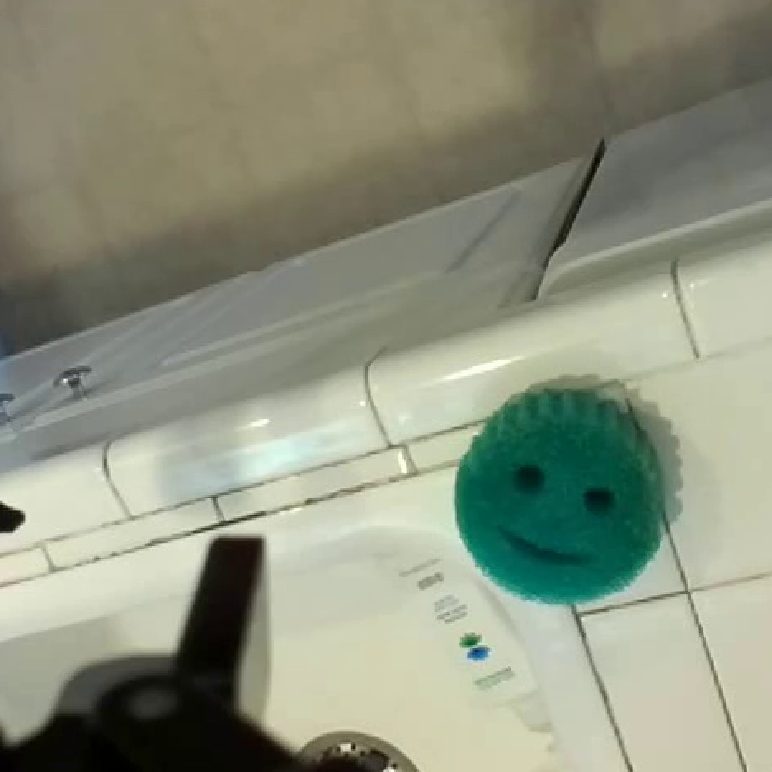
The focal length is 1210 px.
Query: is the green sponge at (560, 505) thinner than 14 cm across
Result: yes
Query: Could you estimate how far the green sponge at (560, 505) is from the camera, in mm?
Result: 558 mm
